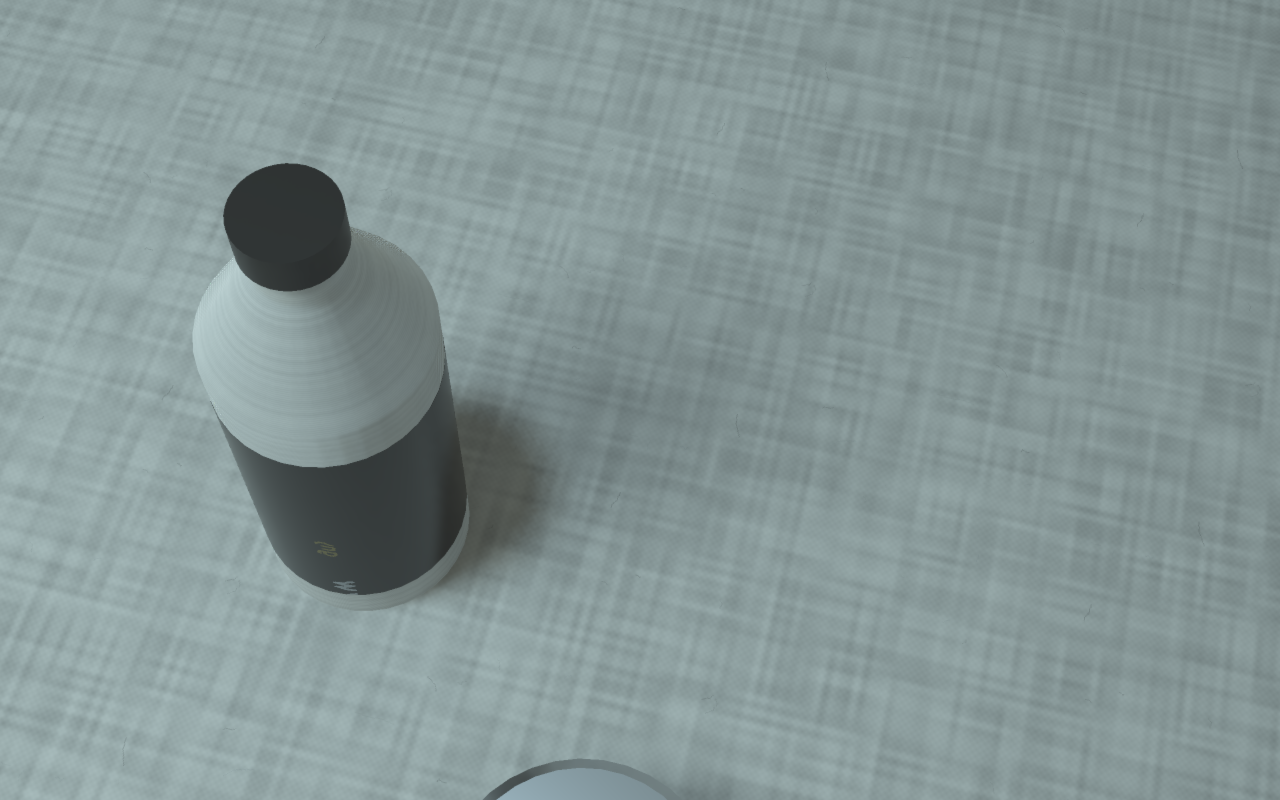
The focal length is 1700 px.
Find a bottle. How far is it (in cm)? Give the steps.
Location: (333, 394)
Edge pixels: (223, 430), (443, 341)
Apparent size = sqrt((443 - 223)^2 + (430 - 341)^2) = 237 px
Physical size ≈ 6.6 cm
Depth = focal length * physical size / apparent size = 1700 * 6.6 / 237 = 47.3 cm
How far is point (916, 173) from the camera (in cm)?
66.2
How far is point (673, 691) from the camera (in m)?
0.561
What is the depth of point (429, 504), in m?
0.526
